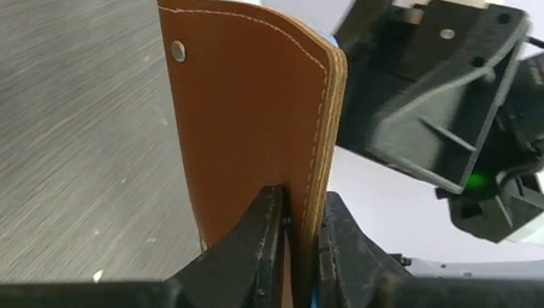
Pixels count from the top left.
depth check: the point at (x=377, y=30) vs the point at (x=113, y=105), which is farther the point at (x=113, y=105)
Give the depth of the point at (x=43, y=59) relative to the camera. 29.6 centimeters
From this vantage point, how far off is the point at (x=230, y=135)? 15.2 centimeters
Which of the point at (x=377, y=203) and the point at (x=217, y=12) is at the greater distance from the camera? the point at (x=377, y=203)
How far back from the lens is the point at (x=360, y=61)? 28.2 centimeters
If you measured straight from the point at (x=43, y=59) to the point at (x=230, y=135) with a ruler, what would you get? 19.0 centimeters
Any idea how far the point at (x=113, y=105) is from the point at (x=217, y=12)? 23.2 centimeters
